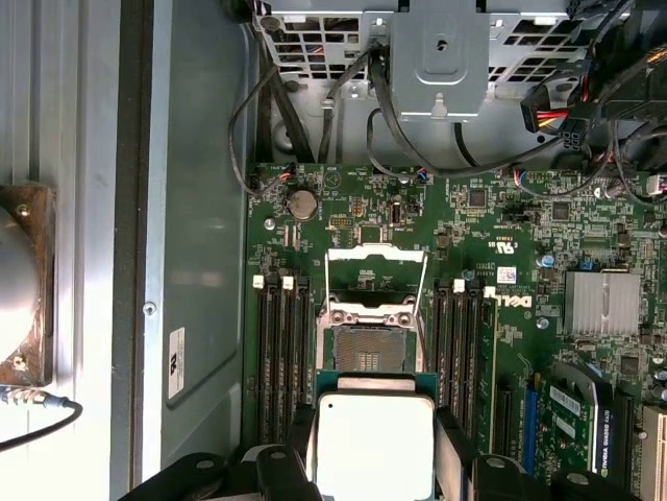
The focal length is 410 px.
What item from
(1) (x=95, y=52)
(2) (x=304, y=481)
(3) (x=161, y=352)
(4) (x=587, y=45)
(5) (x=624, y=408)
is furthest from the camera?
(1) (x=95, y=52)

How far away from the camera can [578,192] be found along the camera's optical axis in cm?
28.8

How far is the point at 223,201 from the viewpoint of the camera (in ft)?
0.826

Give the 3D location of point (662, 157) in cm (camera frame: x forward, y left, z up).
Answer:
(28.1, -22.8, 7.0)

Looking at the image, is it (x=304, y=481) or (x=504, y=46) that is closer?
(x=304, y=481)

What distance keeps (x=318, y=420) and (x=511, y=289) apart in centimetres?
19.8

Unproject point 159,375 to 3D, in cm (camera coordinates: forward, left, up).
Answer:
(15.1, 6.3, -4.3)

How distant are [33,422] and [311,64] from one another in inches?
13.81

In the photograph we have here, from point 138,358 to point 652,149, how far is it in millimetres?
343

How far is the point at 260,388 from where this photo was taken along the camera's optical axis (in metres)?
0.299

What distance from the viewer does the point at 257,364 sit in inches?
11.71

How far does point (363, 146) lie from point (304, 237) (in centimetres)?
8.1

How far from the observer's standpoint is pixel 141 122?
0.148m

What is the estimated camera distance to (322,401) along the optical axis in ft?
0.489

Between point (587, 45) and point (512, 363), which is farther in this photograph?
point (512, 363)

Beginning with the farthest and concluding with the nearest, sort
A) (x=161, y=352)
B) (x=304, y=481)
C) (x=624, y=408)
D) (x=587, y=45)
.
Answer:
(x=624, y=408) → (x=587, y=45) → (x=161, y=352) → (x=304, y=481)

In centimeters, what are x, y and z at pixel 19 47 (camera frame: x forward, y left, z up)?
(32.4, 24.7, 16.7)

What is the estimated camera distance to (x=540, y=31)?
227 millimetres

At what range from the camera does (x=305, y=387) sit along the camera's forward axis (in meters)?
0.298

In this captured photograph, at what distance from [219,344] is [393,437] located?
5.55 inches

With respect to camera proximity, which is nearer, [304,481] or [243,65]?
[304,481]

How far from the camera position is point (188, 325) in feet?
0.669

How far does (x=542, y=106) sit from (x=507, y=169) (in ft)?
0.163
